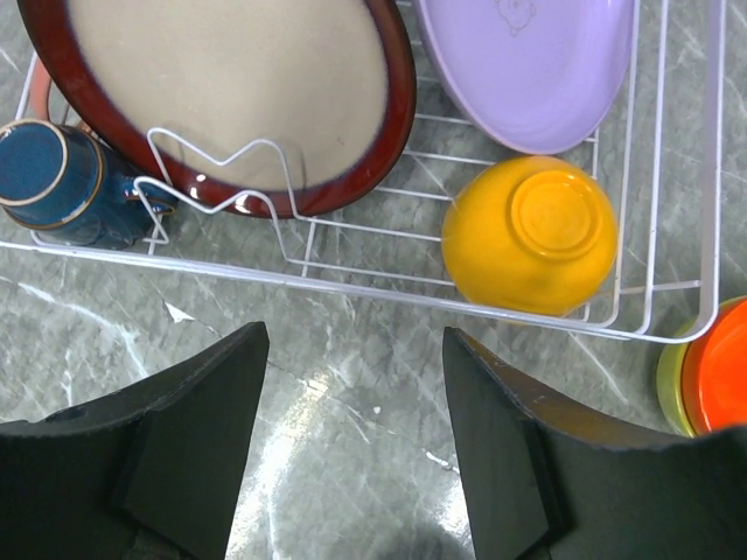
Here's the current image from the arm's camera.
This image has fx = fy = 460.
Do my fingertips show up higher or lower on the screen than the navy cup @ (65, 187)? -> The fingertips are lower in the 2D image.
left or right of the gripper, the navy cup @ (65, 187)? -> Left, I think.
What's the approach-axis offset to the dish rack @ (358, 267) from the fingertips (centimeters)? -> Looks like 14.2 centimeters.
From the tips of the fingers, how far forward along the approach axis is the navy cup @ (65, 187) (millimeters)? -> Estimated 110 millimeters.
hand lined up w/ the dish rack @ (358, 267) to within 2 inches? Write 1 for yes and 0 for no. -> 0
